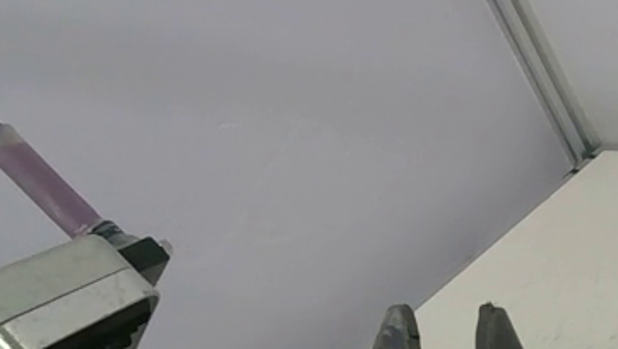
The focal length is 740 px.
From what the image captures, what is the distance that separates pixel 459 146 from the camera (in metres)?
0.820

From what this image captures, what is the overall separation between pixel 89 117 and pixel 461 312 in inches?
14.56

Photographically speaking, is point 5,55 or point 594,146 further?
point 594,146

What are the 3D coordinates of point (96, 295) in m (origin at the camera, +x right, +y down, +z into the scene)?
(-0.046, 0.027, 0.176)

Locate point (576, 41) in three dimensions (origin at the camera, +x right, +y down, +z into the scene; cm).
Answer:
(28.0, -14.1, 75.3)

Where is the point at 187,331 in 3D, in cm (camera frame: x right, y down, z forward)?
(-11.4, 15.2, 73.9)

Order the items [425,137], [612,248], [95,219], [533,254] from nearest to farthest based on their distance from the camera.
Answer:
[95,219], [612,248], [533,254], [425,137]

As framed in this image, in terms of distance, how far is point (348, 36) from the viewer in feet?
2.530

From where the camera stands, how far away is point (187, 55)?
0.724 m

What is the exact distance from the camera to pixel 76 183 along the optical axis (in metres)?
0.701

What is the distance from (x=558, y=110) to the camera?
835 millimetres

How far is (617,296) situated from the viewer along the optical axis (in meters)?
0.534

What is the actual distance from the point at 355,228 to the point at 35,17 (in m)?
0.345

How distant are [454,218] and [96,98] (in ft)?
1.256

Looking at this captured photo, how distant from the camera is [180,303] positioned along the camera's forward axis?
0.736 meters

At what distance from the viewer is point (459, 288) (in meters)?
0.699

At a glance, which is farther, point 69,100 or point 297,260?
point 297,260

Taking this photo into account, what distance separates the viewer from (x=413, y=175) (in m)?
0.806

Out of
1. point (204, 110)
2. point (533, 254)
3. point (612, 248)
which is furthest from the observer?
point (204, 110)

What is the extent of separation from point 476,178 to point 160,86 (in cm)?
35.1

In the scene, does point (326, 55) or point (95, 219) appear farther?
point (326, 55)

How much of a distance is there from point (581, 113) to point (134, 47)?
1.555ft

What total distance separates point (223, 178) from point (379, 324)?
231 mm
